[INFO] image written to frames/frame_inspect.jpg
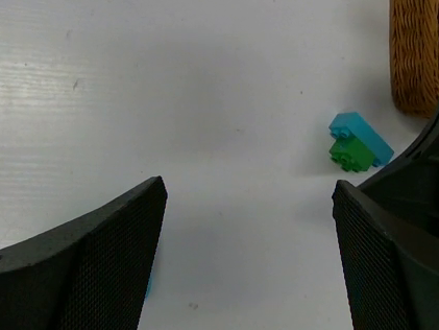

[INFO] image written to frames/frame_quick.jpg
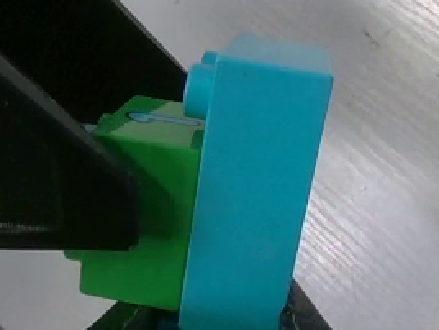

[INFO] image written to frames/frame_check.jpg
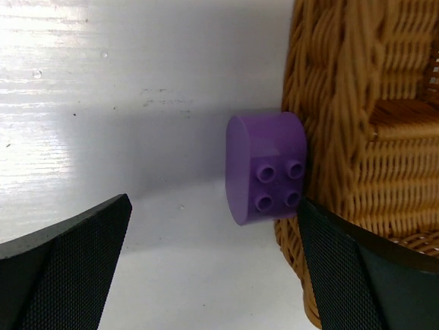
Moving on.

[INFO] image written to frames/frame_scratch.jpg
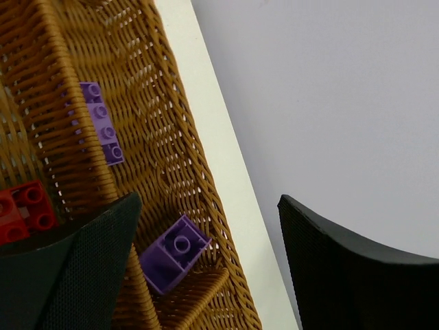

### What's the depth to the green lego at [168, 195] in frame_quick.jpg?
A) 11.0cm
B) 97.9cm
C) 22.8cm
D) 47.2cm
A)

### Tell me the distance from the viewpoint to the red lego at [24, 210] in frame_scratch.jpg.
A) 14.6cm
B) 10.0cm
A)

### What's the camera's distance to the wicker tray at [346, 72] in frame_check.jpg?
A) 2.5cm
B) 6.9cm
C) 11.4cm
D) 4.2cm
C)

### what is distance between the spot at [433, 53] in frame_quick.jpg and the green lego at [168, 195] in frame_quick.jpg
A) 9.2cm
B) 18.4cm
B)

